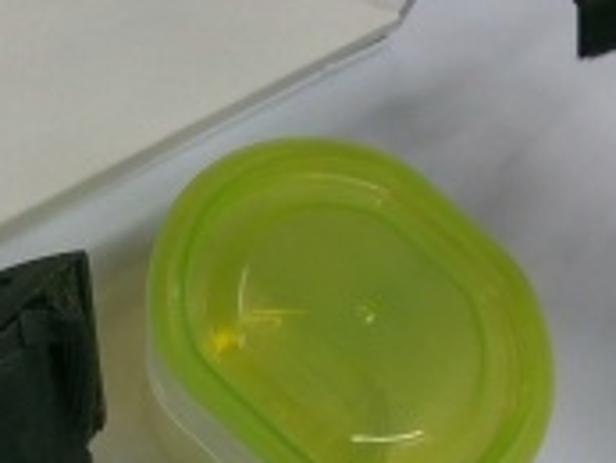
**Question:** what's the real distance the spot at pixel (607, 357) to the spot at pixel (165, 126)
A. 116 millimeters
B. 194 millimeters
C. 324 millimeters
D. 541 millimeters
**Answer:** B

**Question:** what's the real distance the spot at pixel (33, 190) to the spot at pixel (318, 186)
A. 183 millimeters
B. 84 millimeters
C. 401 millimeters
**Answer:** B

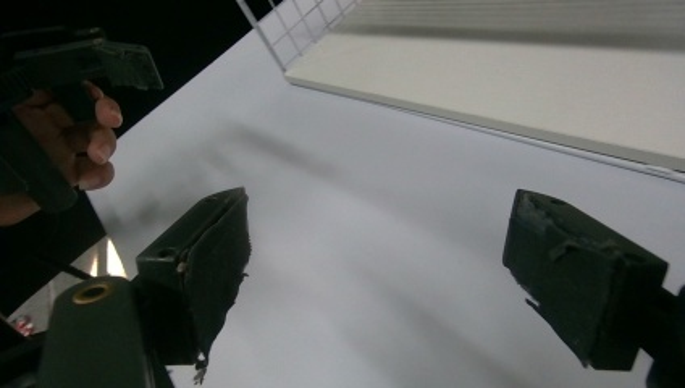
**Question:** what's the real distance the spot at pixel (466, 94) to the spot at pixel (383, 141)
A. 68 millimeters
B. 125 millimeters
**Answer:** A

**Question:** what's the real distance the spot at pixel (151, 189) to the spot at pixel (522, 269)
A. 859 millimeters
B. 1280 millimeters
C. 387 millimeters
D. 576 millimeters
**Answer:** C

